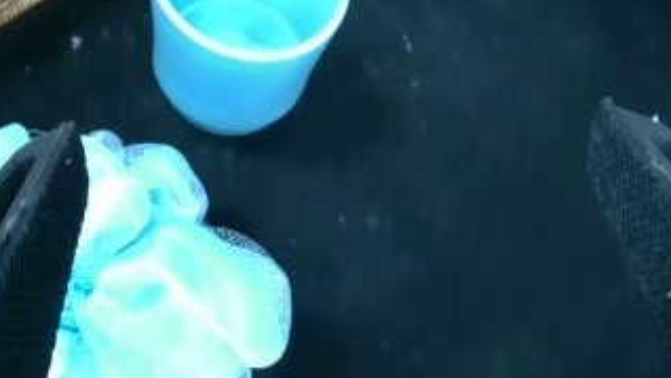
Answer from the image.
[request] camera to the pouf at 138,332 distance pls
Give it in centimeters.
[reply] around 20.9 centimeters
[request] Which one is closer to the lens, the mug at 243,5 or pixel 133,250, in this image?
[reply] pixel 133,250
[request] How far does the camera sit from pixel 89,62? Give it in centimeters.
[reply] around 32.8 centimeters
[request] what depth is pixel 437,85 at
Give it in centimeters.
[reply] around 37.4 centimeters
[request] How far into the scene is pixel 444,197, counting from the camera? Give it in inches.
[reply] around 13.9 inches
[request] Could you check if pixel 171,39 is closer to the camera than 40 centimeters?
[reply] yes
